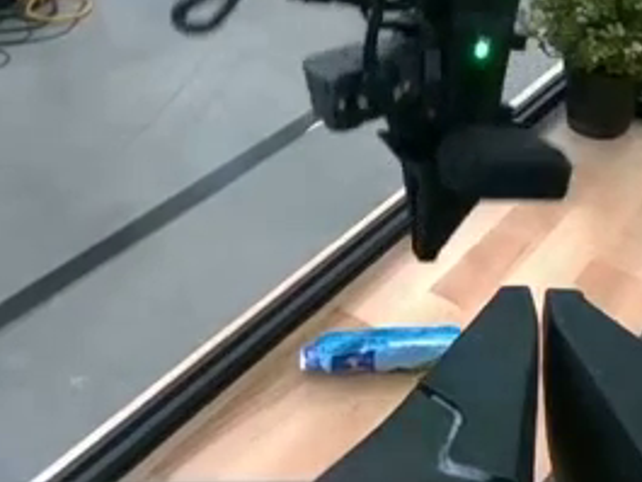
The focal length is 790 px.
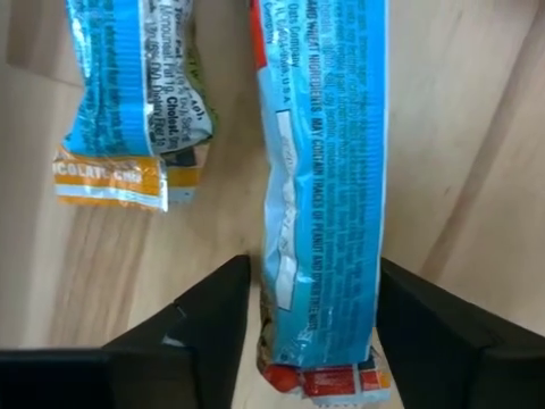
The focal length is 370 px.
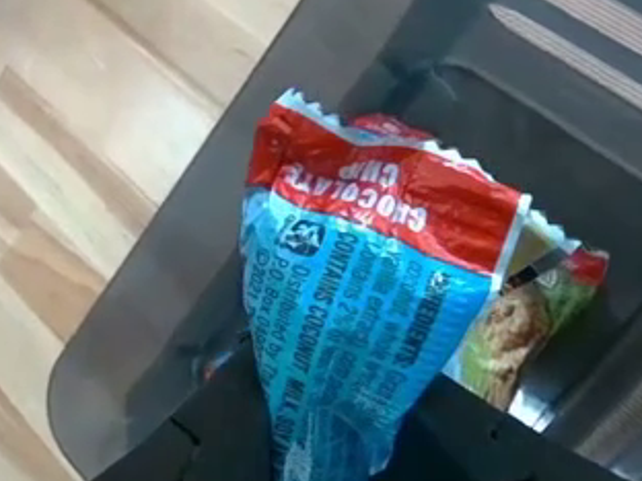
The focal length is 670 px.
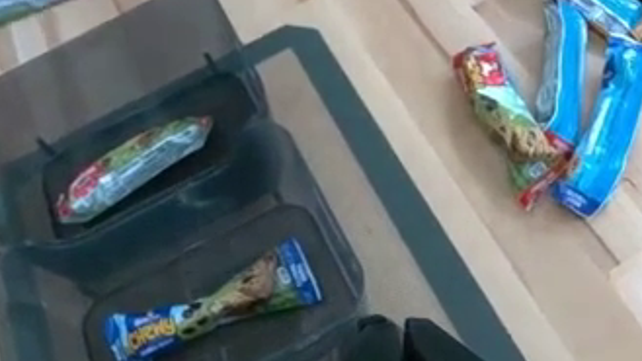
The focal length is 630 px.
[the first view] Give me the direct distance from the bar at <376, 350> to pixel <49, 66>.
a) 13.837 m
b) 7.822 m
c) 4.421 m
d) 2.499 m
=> d)
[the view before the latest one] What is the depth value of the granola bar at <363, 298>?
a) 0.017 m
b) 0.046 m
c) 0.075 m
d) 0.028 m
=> c)
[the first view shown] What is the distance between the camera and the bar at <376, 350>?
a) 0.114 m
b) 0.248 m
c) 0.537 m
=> c)
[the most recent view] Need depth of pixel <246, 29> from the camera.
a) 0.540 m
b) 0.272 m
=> a)
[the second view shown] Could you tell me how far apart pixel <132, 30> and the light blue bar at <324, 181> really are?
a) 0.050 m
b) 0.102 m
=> a)
